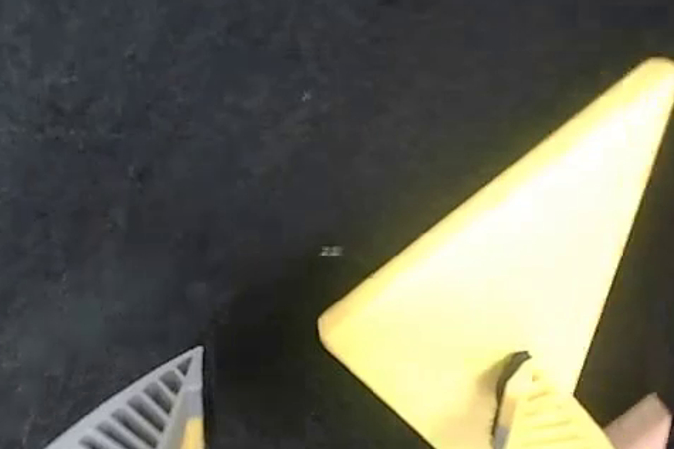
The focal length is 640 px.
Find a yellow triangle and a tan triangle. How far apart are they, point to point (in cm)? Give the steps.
Yellow triangle: at (510, 274), depth ≈ 10.8 cm
Tan triangle: at (639, 434), depth ≈ 12.8 cm
Difference in the image plane ≈ 4.6 cm
Depth difference = 12.8 - 10.8 = 2.0 cm
Total distance = √(difference in the image plane² + depth difference²) = √(4.6² + 2.0²) = 5.0 cm
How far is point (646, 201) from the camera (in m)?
0.11
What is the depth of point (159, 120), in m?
0.11
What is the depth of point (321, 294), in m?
0.12
